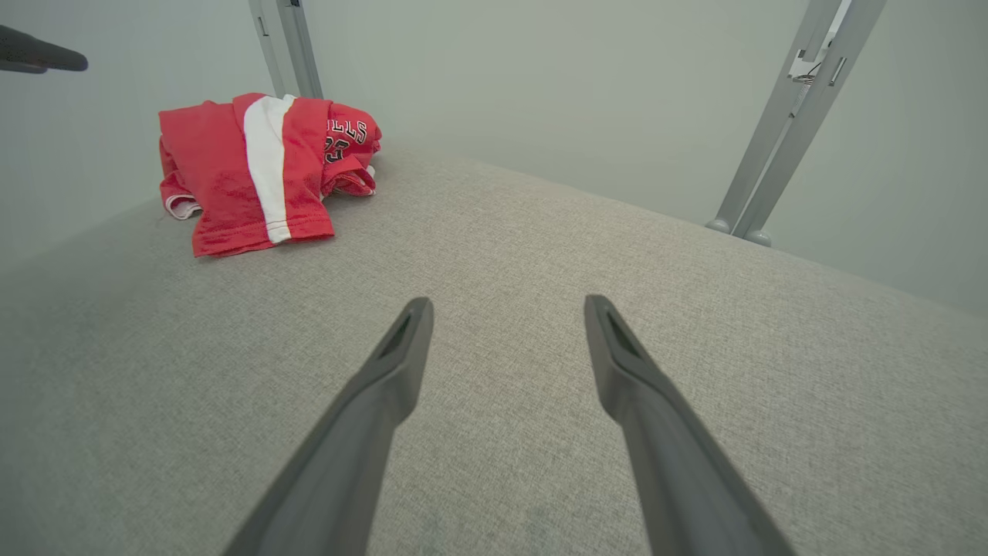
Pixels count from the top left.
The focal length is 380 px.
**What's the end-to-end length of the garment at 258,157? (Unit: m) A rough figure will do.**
My estimate is 0.23 m.

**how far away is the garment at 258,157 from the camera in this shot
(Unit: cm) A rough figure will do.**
Roughly 32 cm.

